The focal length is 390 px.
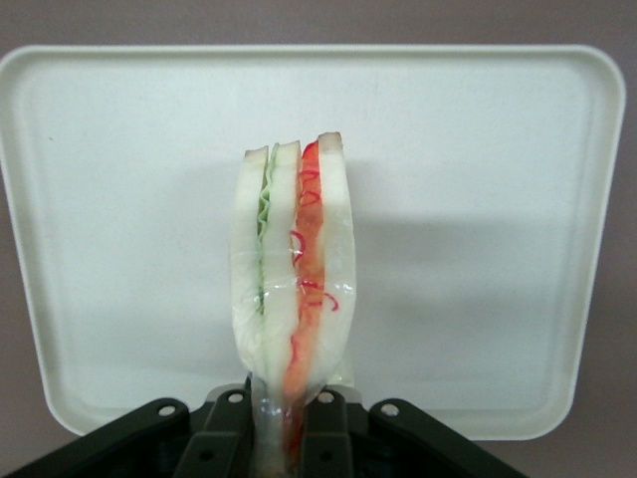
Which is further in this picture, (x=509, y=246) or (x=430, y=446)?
(x=509, y=246)

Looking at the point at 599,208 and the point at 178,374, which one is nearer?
the point at 599,208

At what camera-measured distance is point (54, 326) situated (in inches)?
10.92

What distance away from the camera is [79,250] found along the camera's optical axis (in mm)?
264

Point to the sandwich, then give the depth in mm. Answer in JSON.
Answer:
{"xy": [294, 300], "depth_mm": 129}

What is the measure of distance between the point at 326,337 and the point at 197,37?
207mm

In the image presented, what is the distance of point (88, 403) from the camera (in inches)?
11.46

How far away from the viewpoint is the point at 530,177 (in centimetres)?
25.0

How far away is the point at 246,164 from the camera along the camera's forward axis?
162 millimetres

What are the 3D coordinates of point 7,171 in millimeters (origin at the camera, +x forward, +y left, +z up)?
(251, 205, 47)

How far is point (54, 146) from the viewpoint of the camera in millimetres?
248

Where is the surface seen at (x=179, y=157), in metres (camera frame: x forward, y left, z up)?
(0.249, 0.092, 0.056)

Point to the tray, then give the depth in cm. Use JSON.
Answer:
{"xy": [478, 199], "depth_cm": 25.4}

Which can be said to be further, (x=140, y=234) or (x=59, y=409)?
(x=59, y=409)

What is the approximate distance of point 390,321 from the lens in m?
0.27

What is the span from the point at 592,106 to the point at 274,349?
24.9 centimetres

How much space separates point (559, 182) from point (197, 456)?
262 mm

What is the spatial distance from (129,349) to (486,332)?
0.26 m

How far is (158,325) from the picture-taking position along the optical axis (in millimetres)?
277
